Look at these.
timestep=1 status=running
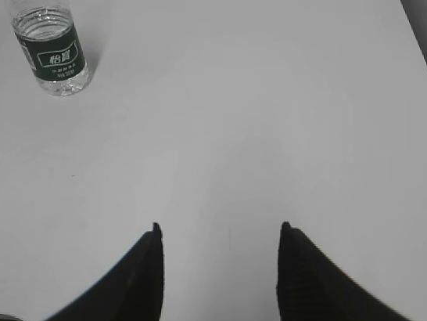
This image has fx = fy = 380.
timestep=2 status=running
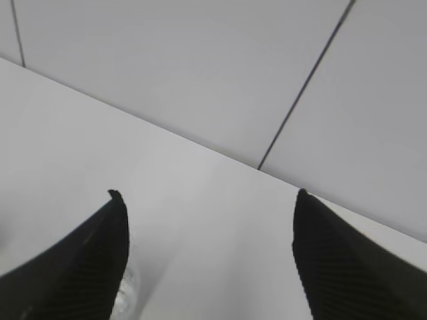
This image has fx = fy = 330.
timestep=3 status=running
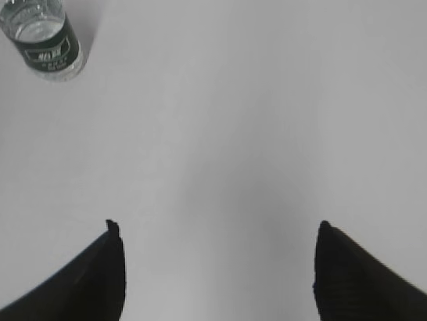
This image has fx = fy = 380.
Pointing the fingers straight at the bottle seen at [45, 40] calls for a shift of 166 millimetres to the left and 35 millimetres up.
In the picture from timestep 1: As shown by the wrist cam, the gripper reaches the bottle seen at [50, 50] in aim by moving up.
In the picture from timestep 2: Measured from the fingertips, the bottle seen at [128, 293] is 258 millimetres away.
